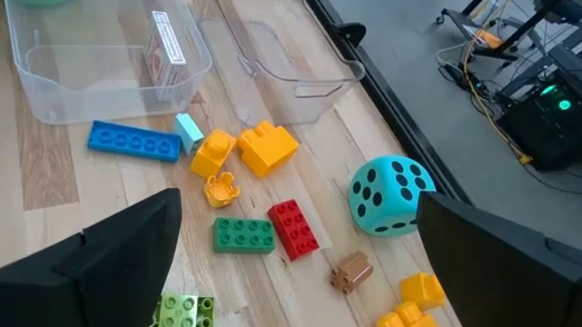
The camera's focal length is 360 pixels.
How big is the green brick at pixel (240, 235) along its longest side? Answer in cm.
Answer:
close to 6.6 cm
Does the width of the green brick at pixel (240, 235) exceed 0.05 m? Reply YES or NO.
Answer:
NO
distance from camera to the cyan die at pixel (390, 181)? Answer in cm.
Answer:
The camera is 43.4 cm from the cyan die at pixel (390, 181).
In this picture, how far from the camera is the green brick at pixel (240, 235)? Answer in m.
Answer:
About 0.385 m.
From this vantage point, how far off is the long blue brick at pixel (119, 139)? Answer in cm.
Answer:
I'd say 40.2 cm.
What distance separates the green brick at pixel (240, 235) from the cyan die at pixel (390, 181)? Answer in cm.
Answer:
I'd say 19.0 cm.
